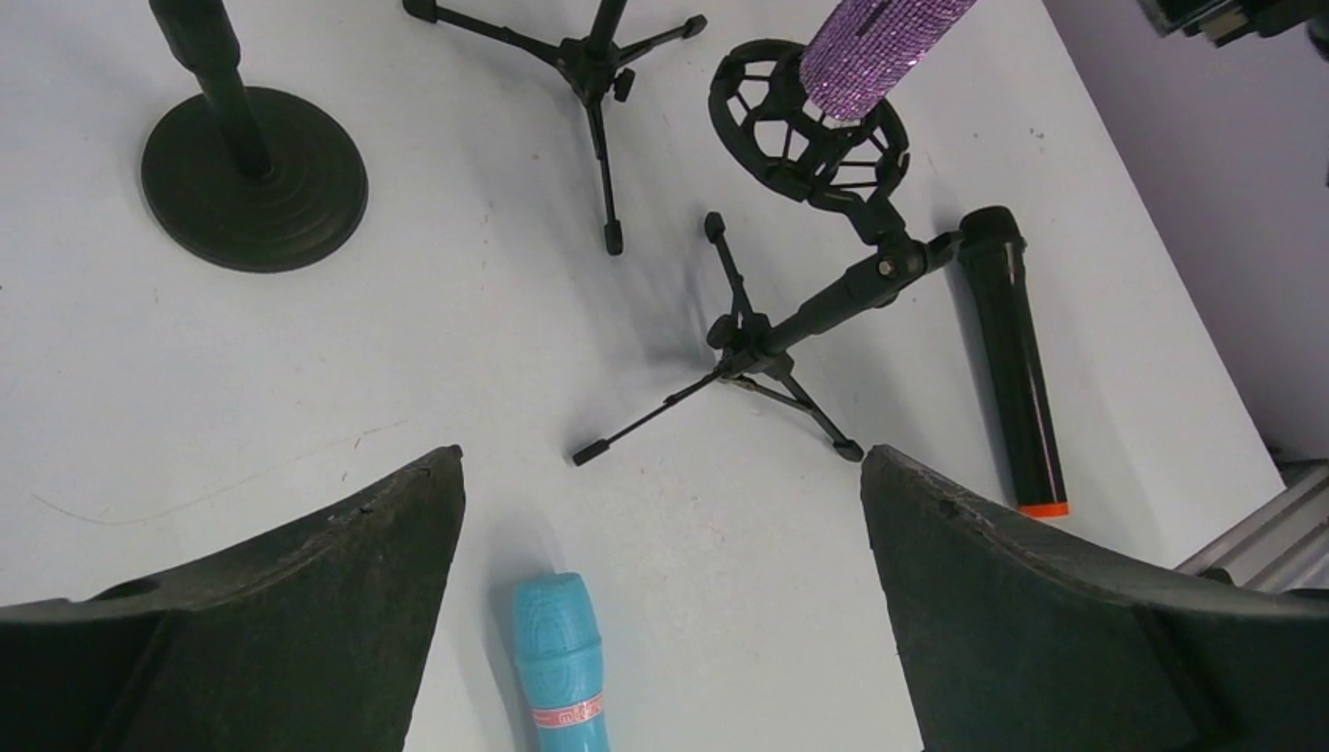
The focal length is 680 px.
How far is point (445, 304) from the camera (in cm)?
40.0
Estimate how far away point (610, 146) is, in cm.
46.6
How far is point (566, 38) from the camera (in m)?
0.432
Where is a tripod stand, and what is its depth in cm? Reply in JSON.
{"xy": [588, 61], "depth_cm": 43.0}
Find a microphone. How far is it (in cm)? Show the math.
Position in the image: (555, 633)
Edges: (518, 667), (602, 661)
Size in the image = sqrt((602 - 518)^2 + (667 - 661)^2) = 84 px
Real size ≈ 4.2 cm
Depth = focal length * real size / size in the image = 680 * 4.2 / 84 = 34.0 cm
